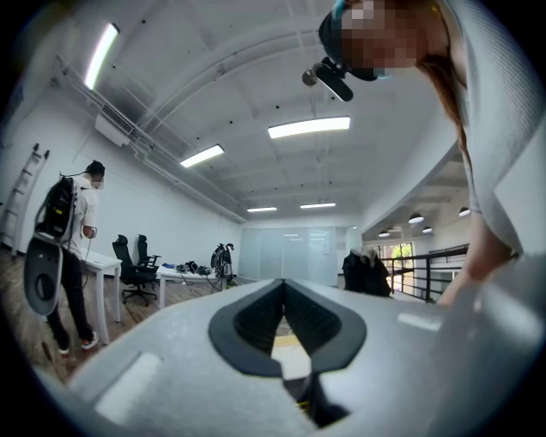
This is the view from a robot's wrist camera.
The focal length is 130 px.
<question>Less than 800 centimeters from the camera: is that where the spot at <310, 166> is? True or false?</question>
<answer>True</answer>
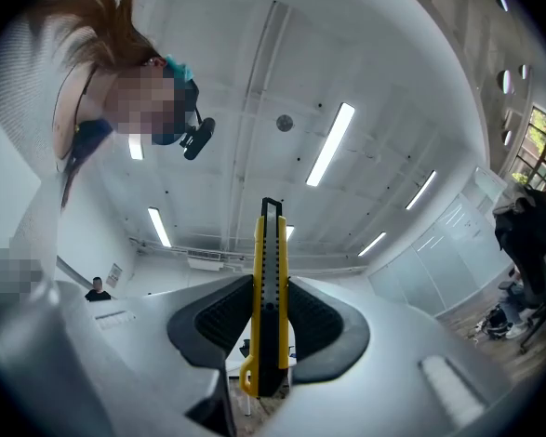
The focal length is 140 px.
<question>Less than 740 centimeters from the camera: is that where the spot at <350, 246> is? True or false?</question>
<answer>True</answer>
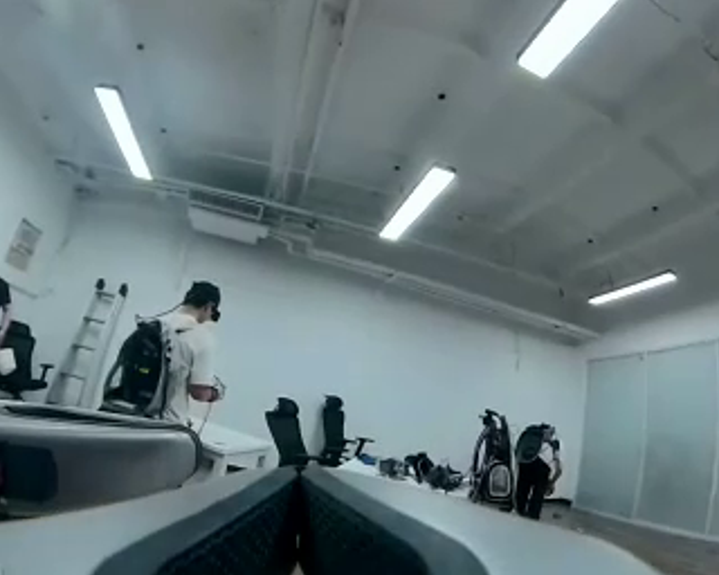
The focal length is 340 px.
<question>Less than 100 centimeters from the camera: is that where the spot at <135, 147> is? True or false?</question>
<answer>False</answer>
